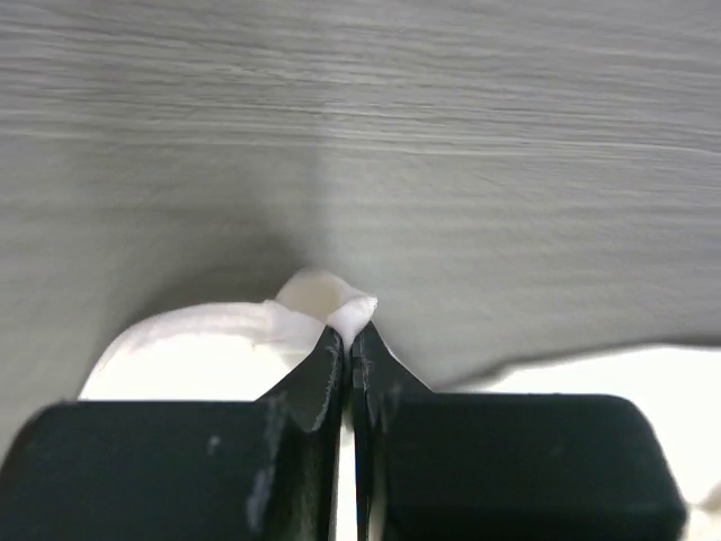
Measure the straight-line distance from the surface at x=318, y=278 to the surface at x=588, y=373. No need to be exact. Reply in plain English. Around 18 cm.
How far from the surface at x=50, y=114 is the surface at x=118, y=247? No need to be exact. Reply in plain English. 5 cm
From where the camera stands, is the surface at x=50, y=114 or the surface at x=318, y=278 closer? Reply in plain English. It looks like the surface at x=50, y=114 is nearer.
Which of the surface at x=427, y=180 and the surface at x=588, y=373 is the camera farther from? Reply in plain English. The surface at x=588, y=373 sits farther back.
